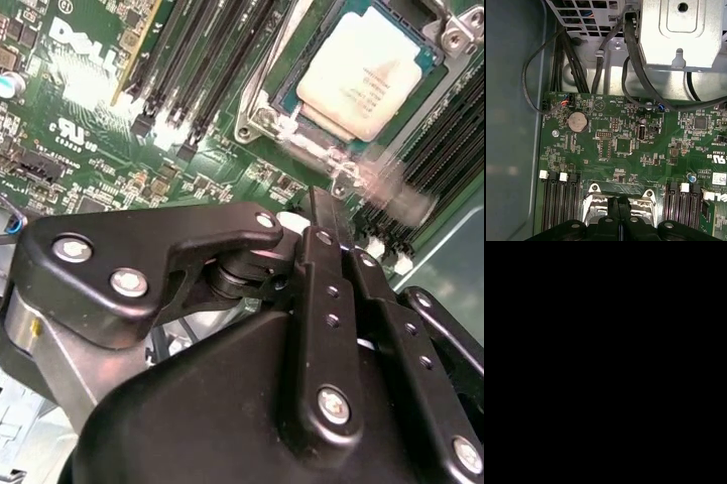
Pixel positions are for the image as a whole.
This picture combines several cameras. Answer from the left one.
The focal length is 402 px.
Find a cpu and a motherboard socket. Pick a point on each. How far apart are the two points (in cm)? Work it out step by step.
Cpu: at (369, 73), depth ≈ 16.5 cm
Motherboard socket: at (269, 126), depth ≈ 17.7 cm
Offset in the image plane ≈ 4.6 cm
Depth offset = 17.7 - 16.5 = 1.2 cm
Distance = sqrt(offset in the image plane^2 + depth offset^2) = sqrt(4.6^2 + 1.2^2) = 4.8 cm
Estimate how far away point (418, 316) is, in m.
0.103
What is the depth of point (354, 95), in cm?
17.0
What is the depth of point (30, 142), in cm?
17.7
